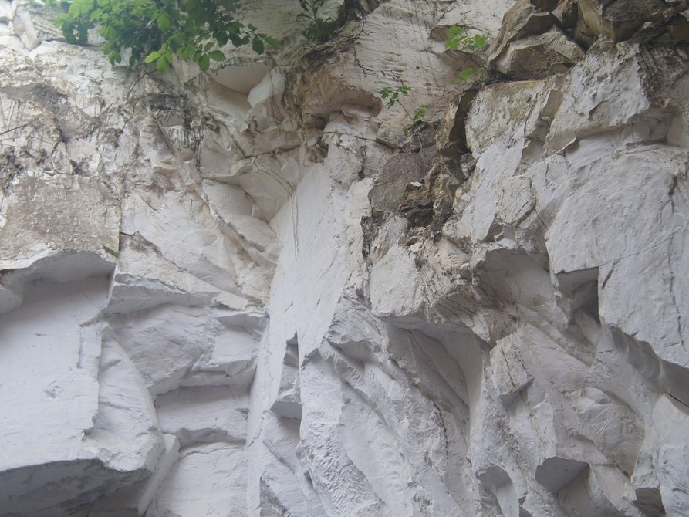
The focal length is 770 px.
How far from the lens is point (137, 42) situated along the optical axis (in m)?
5.10

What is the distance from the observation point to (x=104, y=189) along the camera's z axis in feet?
14.8

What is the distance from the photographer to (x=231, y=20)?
4524mm

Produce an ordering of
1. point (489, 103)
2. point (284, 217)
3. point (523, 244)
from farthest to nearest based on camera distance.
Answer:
1. point (284, 217)
2. point (489, 103)
3. point (523, 244)

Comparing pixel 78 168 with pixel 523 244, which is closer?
pixel 523 244

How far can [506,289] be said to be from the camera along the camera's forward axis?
2915 millimetres

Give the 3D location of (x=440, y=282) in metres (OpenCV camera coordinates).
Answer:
(0.38, 0.09, 3.07)

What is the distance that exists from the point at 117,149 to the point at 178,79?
695mm

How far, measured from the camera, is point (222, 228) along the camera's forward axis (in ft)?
15.2

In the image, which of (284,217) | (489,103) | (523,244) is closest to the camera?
(523,244)

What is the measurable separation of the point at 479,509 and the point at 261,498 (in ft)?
4.04

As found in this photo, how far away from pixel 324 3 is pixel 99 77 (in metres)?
1.63

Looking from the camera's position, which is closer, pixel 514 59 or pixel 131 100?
pixel 514 59

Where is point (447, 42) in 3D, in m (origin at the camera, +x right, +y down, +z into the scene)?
(0.56, -1.18, 4.32)

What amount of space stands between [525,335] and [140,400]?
2.20m

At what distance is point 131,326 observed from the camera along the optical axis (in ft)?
14.0

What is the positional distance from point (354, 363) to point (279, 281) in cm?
99

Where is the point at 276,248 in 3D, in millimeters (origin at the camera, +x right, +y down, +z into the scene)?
(-409, -61, 4586)

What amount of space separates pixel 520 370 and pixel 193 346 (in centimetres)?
214

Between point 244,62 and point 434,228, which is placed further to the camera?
point 244,62

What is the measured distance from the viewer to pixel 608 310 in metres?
2.36

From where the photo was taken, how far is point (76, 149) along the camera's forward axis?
474 centimetres

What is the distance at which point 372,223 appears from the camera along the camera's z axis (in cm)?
367
